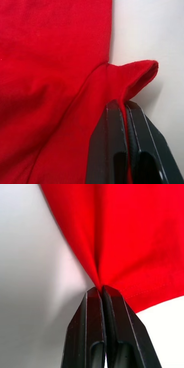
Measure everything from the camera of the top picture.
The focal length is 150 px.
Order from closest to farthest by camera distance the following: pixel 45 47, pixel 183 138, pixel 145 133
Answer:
pixel 145 133
pixel 183 138
pixel 45 47

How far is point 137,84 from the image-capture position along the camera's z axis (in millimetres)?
86

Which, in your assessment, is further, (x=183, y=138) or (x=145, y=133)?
(x=183, y=138)

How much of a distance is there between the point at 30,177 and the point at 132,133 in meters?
0.072

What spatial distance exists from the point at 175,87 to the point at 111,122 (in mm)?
56

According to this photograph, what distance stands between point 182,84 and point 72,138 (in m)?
0.079

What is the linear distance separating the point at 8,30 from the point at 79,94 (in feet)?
0.336

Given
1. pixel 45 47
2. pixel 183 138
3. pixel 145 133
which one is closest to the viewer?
pixel 145 133

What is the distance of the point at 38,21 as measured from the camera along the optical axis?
0.142 m

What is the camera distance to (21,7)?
5.99 inches

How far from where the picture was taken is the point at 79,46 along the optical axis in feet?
0.406

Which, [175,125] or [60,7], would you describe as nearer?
[175,125]

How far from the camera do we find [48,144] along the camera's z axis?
0.099 m

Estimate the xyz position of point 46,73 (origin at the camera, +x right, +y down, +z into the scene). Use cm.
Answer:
(-3.4, -1.4, 11.5)

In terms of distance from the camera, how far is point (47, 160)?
0.313 ft

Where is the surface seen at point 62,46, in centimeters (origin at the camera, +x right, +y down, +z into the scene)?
(-2.4, -3.7, 12.7)

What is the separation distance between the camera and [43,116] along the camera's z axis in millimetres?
102

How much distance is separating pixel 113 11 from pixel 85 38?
0.112ft

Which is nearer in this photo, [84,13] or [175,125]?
[175,125]

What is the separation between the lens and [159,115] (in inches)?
3.64

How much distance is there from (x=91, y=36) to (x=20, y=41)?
0.218 feet

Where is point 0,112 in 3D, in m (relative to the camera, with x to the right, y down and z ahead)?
(-0.060, 0.013, 0.103)

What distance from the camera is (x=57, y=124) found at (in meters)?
0.102
